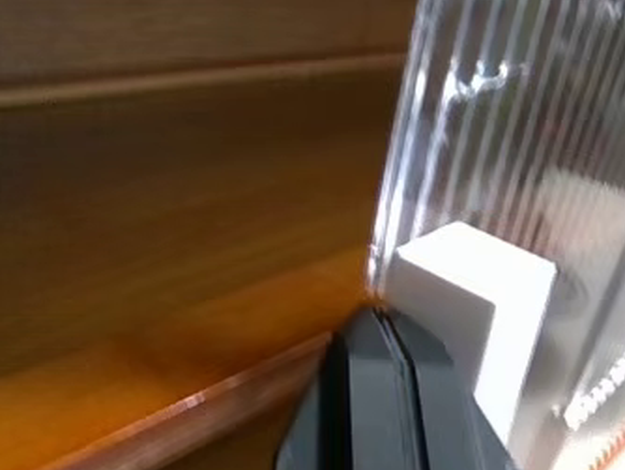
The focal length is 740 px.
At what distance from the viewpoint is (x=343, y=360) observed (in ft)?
0.30

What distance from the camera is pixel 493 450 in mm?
78

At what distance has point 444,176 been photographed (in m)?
0.11

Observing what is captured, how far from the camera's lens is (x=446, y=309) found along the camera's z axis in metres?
0.11

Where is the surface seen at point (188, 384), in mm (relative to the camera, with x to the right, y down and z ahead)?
(-24, 29, 139)

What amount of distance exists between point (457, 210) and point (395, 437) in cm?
5.2

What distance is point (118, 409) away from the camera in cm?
13.3

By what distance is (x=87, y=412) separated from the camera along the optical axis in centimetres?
13.3

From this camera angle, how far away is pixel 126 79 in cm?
29.9

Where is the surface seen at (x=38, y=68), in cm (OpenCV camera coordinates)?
(-9.9, -6.0, 27.1)

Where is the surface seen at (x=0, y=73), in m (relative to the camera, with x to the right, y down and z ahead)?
(-0.109, -0.056, 0.262)

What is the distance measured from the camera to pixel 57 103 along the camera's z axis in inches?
11.06

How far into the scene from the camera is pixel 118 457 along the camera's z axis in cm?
12.8

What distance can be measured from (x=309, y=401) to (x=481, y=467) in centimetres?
2.1

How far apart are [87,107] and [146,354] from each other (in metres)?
0.17
